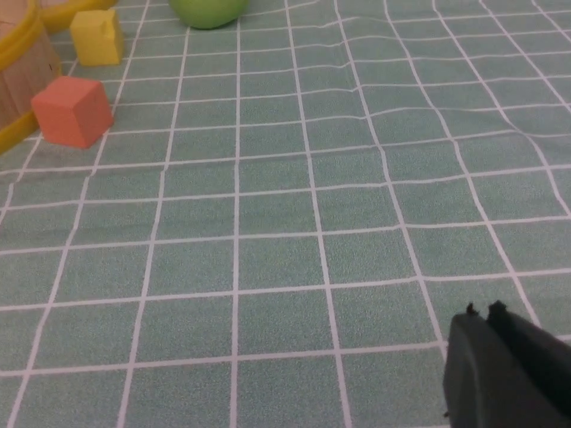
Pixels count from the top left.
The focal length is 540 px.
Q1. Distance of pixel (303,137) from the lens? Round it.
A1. about 36 cm

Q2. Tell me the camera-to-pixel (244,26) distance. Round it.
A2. about 52 cm

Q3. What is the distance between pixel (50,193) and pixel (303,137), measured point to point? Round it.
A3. about 17 cm

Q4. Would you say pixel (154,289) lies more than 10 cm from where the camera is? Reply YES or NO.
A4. YES

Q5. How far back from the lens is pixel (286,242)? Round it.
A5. about 29 cm

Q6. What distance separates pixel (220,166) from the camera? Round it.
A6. about 36 cm

